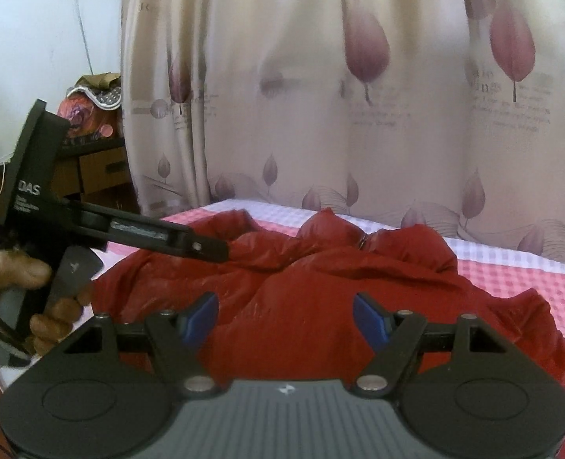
(1) Is the distance from the camera to the surface at 351,40 smaller than the distance from the camera to the surface at 510,93? Answer yes or no.
Solution: No.
(2) Find the distance between the surface at 357,437 and the camera. (Unit: centimetres)
Solution: 4.1 centimeters from the camera.
(3) How much distance separates the camera from the surface at 285,104? (Unit: centimetres)
Solution: The camera is 66.9 centimeters from the surface at 285,104.
(4) Say whether the surface at 46,136 is located less than 6 centimeters from the camera that shot this. Answer yes or no.
Solution: No.
